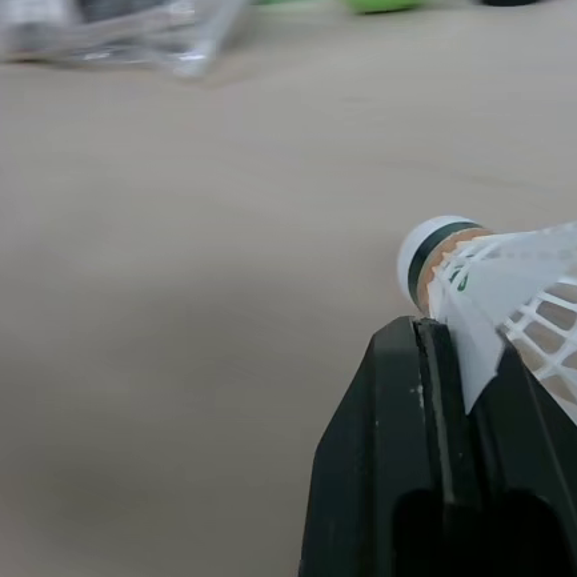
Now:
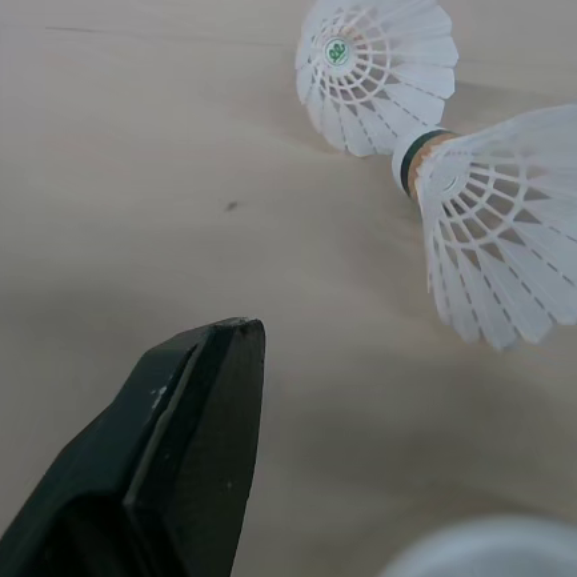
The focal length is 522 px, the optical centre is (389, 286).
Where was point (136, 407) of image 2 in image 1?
on the gripper
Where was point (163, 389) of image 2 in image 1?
on the gripper
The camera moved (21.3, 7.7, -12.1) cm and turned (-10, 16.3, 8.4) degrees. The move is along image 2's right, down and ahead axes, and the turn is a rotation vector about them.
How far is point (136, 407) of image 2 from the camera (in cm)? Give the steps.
In image 1: it moves with the camera, so can't triangulate
Depth by eye ≈ 6.3 cm
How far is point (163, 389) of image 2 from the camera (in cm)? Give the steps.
In image 1: it moves with the camera, so can't triangulate
Depth by eye ≈ 6.6 cm
